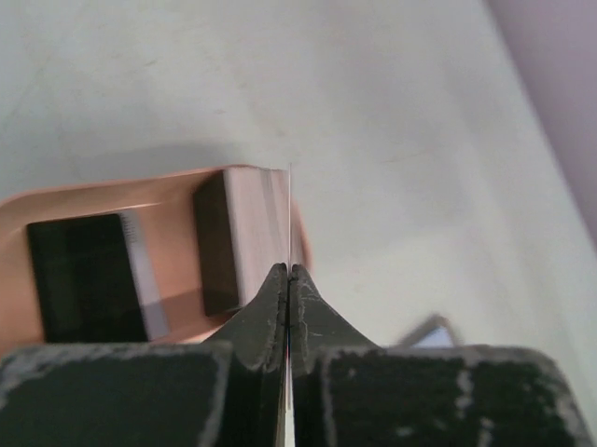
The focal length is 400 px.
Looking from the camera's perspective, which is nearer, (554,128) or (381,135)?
(381,135)

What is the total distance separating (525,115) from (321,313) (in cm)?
66.1

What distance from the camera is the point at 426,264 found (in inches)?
15.95

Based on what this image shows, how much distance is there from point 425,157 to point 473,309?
0.570 ft

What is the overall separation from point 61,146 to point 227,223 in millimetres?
121

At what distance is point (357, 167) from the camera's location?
39.3 cm

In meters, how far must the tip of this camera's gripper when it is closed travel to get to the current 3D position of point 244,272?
0.09

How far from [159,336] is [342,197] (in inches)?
7.92

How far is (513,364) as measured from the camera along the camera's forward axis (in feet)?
0.11

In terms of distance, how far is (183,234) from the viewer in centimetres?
27.7

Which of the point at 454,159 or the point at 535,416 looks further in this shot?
the point at 454,159

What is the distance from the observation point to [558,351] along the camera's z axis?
19.10 inches

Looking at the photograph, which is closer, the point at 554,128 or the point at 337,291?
the point at 337,291

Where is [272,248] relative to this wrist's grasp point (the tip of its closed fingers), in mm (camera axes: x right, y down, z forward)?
(-13, -3, 97)

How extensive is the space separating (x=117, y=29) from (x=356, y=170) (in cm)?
23.4

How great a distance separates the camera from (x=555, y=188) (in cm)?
60.4

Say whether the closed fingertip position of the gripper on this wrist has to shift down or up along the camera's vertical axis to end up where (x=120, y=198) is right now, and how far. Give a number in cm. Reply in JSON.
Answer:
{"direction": "up", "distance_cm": 3.4}

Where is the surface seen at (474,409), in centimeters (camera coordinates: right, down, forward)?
(1.3, 1.4, 3.0)

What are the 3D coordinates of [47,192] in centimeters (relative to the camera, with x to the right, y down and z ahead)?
(-13.2, -1.6, 20.8)

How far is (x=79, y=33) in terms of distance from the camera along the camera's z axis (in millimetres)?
283

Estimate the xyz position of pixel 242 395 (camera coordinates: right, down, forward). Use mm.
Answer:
(-6, 18, 41)

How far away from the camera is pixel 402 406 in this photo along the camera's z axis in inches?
1.19

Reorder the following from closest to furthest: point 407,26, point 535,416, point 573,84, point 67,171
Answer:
point 535,416 → point 67,171 → point 407,26 → point 573,84

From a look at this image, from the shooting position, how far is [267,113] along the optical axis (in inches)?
13.91

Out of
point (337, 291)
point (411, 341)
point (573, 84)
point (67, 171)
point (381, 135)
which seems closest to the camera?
point (67, 171)

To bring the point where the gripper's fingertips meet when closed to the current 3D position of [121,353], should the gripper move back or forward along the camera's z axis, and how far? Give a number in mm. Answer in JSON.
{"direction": "back", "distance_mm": 116}

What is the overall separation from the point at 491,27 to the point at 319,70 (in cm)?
41.8
